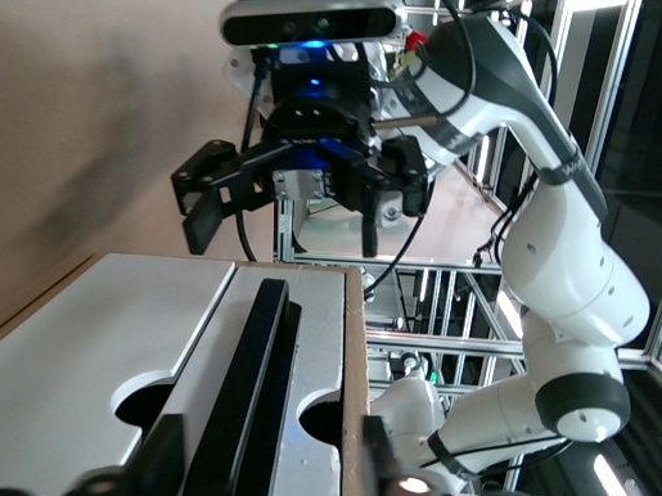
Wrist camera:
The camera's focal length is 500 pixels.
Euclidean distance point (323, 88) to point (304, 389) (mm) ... 220
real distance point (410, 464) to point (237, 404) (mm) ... 666
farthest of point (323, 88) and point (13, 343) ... point (323, 88)
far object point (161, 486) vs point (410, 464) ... point (410, 464)
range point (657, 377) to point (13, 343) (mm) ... 1707
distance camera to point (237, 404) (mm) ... 187
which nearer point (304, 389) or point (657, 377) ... point (304, 389)
